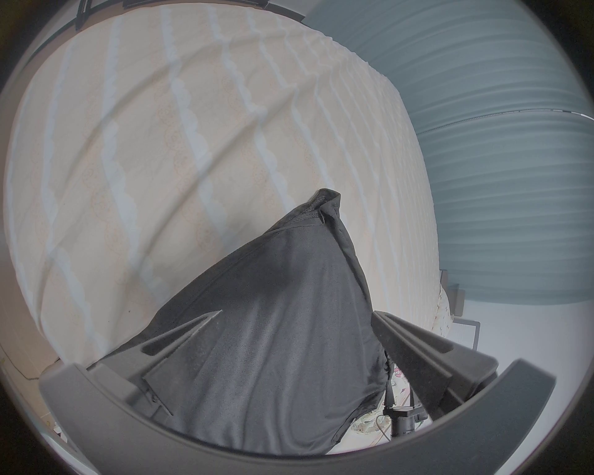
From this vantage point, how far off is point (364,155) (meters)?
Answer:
~0.285 m.
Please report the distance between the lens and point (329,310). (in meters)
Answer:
~0.209 m.
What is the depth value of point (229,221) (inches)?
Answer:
~5.6 in.
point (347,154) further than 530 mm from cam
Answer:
No.
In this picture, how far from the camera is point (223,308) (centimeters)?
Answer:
~13.3 cm.
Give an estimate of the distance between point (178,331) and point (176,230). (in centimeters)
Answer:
~8.4 cm.
